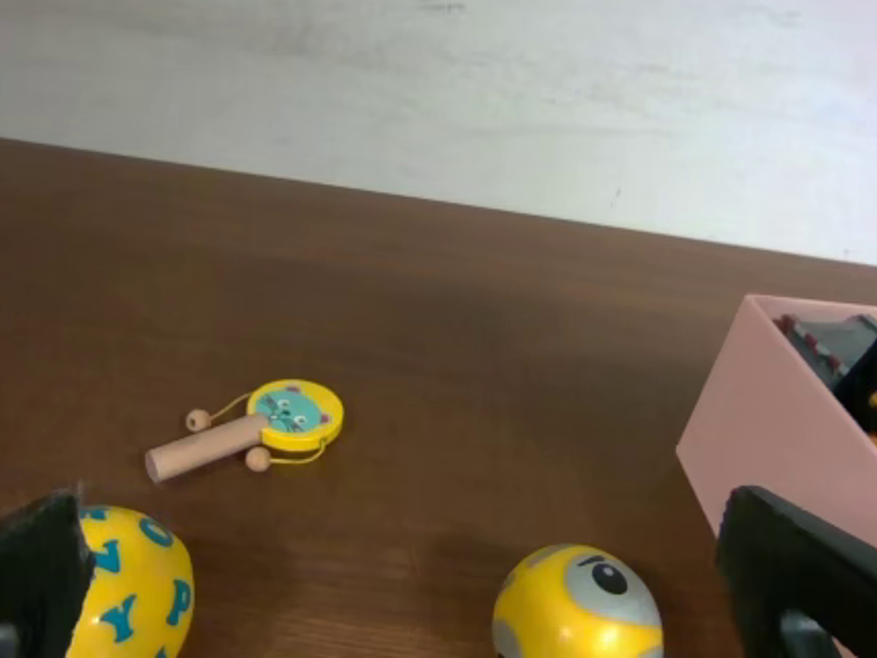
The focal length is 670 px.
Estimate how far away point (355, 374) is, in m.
0.394
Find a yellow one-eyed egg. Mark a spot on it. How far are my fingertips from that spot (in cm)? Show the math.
Where the fingertips would meet: pixel (404, 526), depth: about 9.5 cm
Yellow one-eyed egg: pixel (574, 607), depth: about 21.6 cm
Ahead = object depth - fingertip depth = 21.6 - 9.5 = 12.1 cm
Right of the fingertips: about 5.4 cm
Down from the fingertips: about 7.0 cm
Distance = sqrt(ahead^2 + right^2 + down^2) = sqrt(12.1^2 + 5.4^2 + 7.0^2) = 15.0 cm
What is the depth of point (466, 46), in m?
0.554
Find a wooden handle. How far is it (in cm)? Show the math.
Location: (177, 456)
Edges: (149, 468), (264, 426)
Apparent size = sqrt((264 - 149)^2 + (468 - 426)^2) = 122 px
True size: about 5.6 cm
Distance = focal length * true size / apparent size = 670 * 5.6 / 122 = 30.8 cm
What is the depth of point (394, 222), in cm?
57.5
